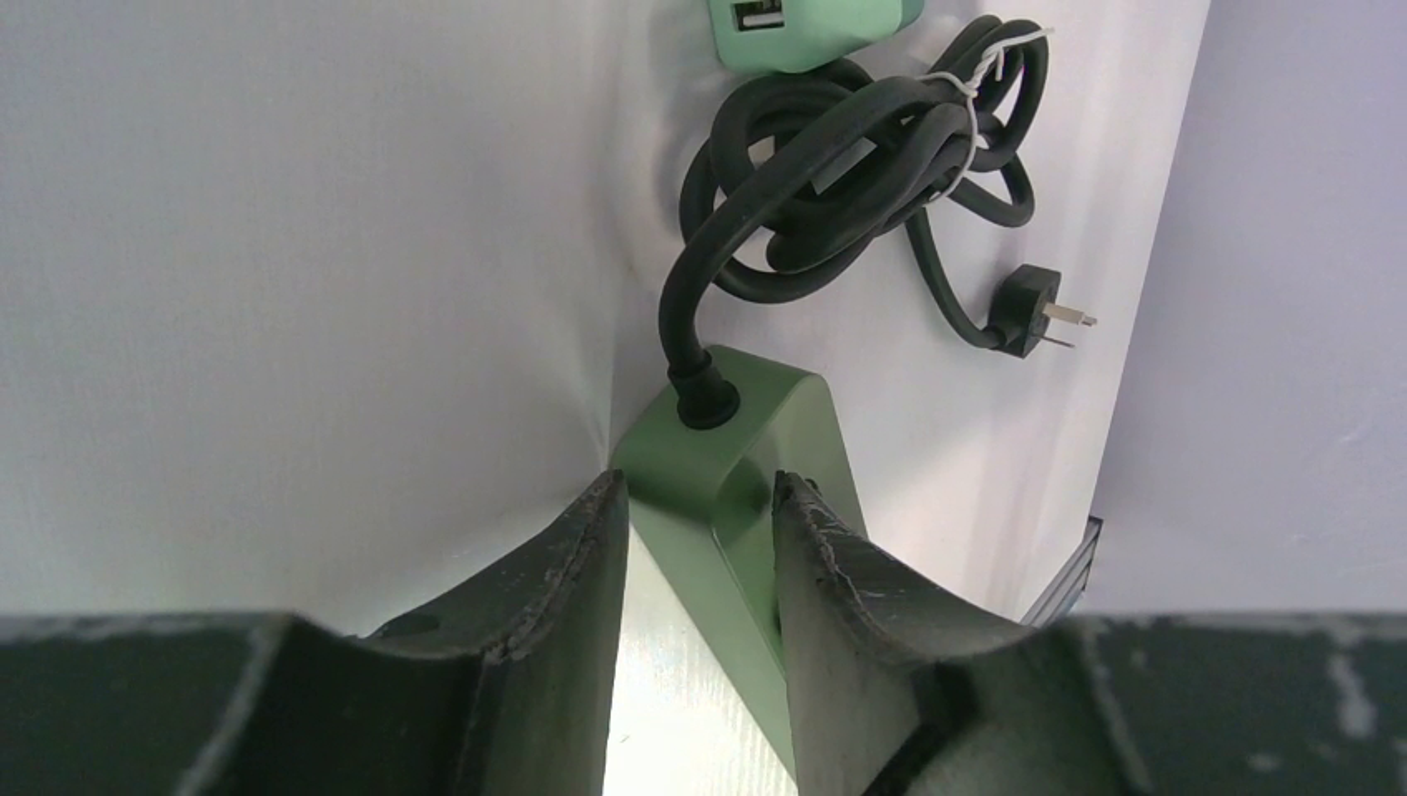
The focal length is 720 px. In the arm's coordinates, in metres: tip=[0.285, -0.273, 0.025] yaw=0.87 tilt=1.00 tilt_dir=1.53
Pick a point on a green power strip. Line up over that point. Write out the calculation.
Green power strip: at (788, 40)
Spot straight below the gripper: (699, 485)
Offset right in the picture ≈ 0.029 m
Offset up in the picture ≈ 0.087 m
Picture right, in the arm's axes = (cos(yaw), sin(yaw)) = (cos(0.87), sin(0.87)) = (0.645, 0.764)
Picture up, in the arm's axes = (-sin(yaw), cos(yaw)) = (-0.764, 0.645)
Move = offset right · picture right + offset up · picture up = 0.029 · (0.645, 0.764) + 0.087 · (-0.764, 0.645) = (-0.048, 0.078) m
New position = tip + move = (0.285, -0.273) + (-0.048, 0.078) = (0.237, -0.195) m
Distance to move = √((-0.048)² + 0.078²) = 0.092 m
Lined up before moving (within 0.02 m)? 0.092 ≥ 0.02, so no
